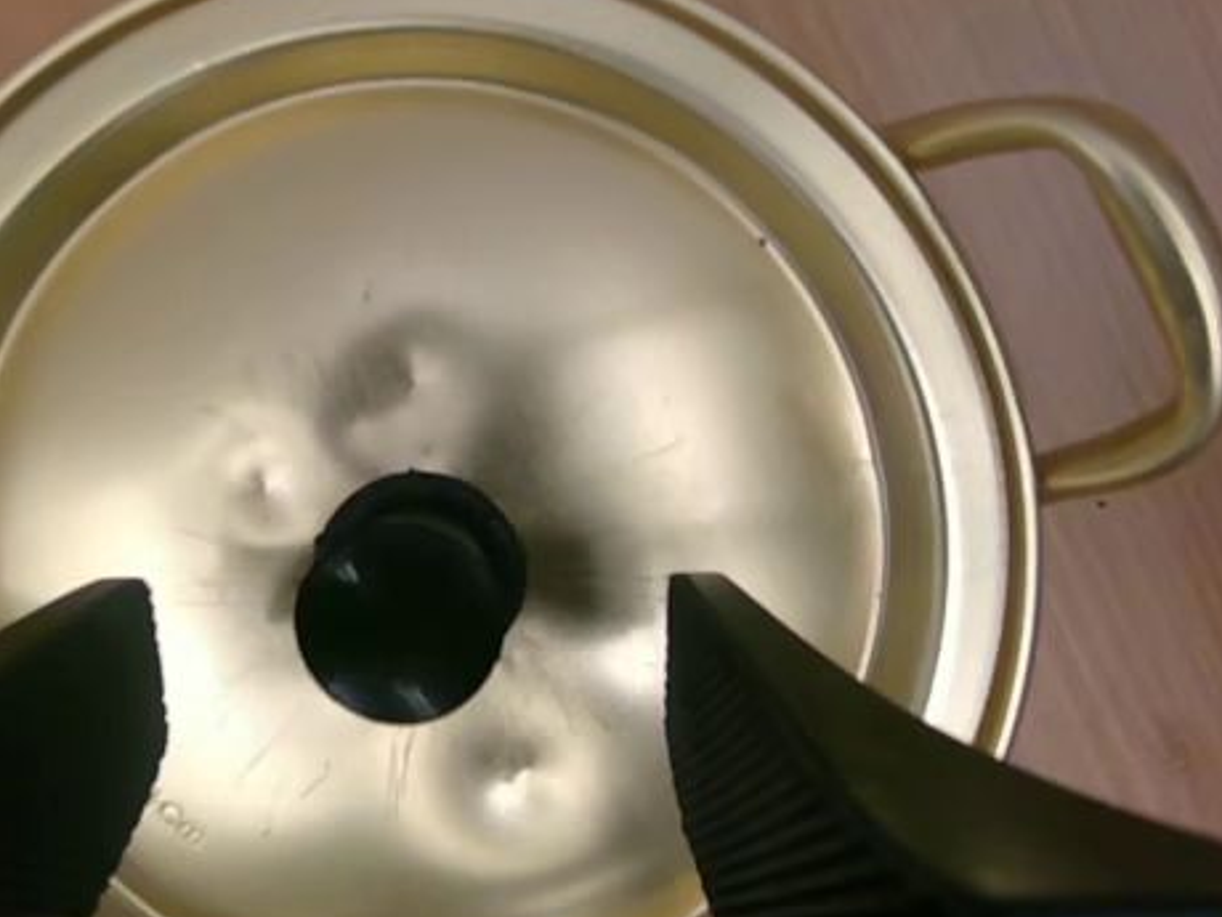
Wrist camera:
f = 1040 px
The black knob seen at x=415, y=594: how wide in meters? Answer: Looks like 0.024 meters.
